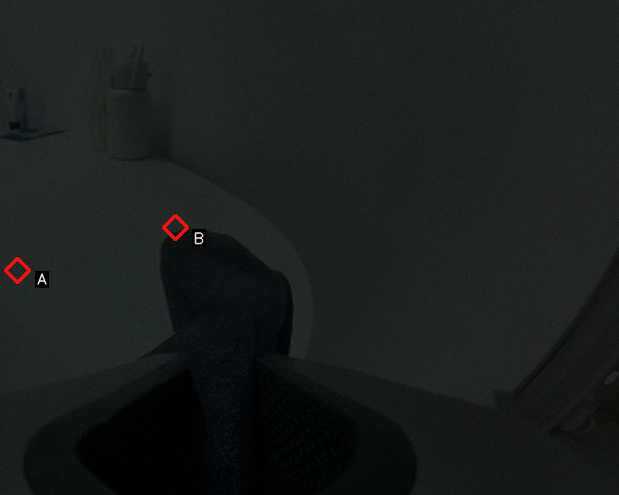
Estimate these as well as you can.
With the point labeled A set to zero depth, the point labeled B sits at 13.3 centimeters.
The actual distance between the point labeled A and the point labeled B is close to 16.9 centimeters.
